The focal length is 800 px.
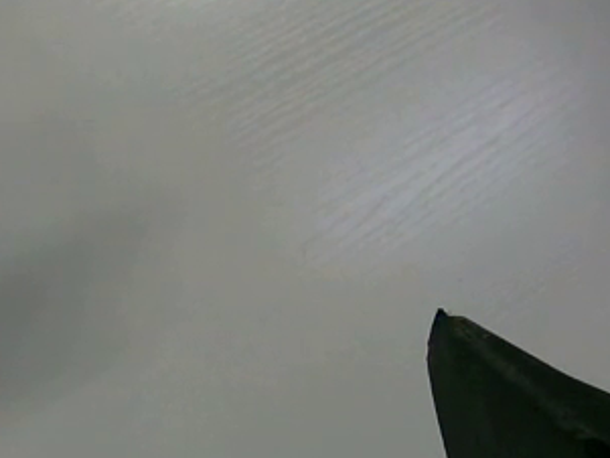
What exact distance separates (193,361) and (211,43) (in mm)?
119

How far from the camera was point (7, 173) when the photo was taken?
0.257 meters

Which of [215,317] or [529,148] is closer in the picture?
[215,317]

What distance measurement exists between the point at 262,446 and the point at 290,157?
0.120 metres

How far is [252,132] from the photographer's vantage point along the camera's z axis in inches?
11.15

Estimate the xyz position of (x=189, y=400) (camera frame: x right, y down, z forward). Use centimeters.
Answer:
(-4.5, 6.6, 30.5)

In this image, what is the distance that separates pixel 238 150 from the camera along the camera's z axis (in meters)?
0.283

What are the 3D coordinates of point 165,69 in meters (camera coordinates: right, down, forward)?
(-0.048, -0.054, 0.266)

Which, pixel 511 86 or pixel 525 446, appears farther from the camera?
pixel 511 86

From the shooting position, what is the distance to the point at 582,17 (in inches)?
12.42

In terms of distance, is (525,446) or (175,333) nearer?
(525,446)

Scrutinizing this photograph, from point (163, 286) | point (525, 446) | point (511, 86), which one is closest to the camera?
point (525, 446)

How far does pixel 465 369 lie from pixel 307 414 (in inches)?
8.00

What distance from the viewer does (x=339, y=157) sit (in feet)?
0.976

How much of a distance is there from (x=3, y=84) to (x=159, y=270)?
0.085 m

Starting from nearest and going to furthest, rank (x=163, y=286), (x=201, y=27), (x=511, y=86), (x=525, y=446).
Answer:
(x=525, y=446) < (x=201, y=27) < (x=163, y=286) < (x=511, y=86)

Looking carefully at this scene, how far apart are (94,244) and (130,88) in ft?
0.184

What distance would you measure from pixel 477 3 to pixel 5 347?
0.696ft

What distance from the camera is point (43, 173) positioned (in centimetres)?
26.1

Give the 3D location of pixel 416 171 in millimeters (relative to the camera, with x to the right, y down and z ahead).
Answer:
(42, -22, 310)

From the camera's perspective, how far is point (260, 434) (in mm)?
321

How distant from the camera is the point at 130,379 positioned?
294 mm

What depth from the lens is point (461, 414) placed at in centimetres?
13.5
